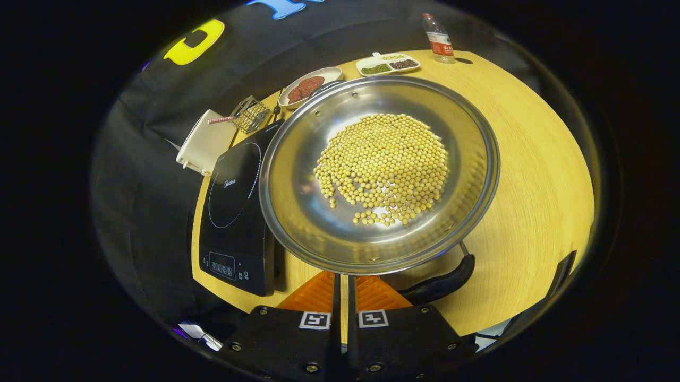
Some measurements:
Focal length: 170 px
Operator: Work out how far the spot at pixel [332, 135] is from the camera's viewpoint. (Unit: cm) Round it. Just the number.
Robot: 24
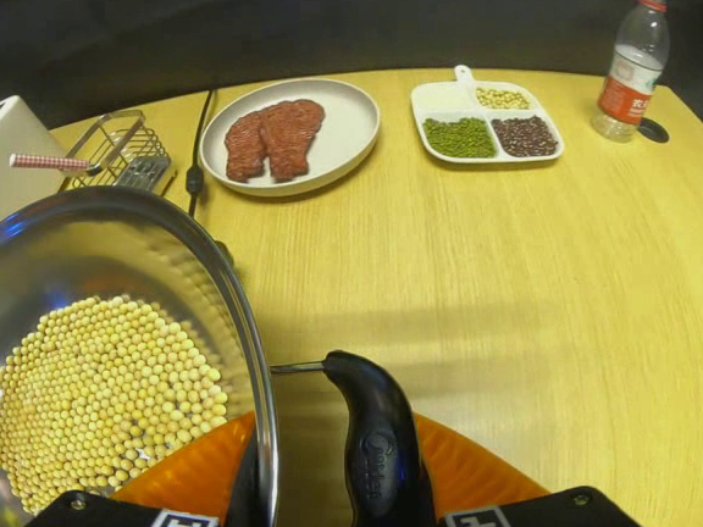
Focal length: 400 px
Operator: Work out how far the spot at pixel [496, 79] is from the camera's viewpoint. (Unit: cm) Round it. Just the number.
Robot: 45
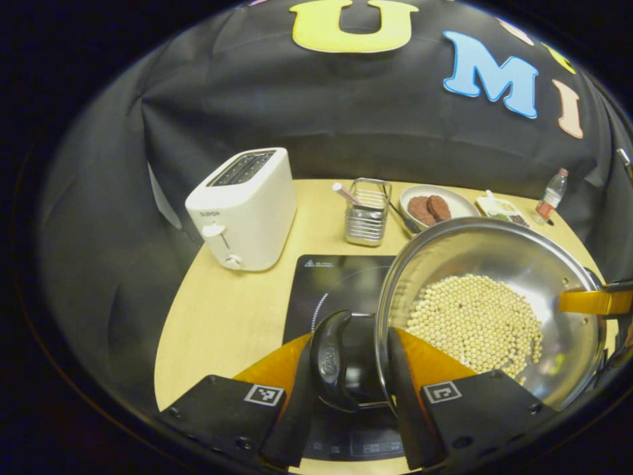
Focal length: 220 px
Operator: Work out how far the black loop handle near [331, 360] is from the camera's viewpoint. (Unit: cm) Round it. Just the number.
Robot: 10
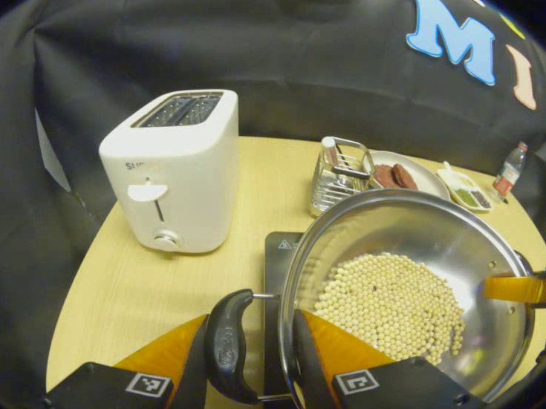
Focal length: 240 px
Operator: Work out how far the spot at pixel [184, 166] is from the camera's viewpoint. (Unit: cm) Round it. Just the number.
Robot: 19
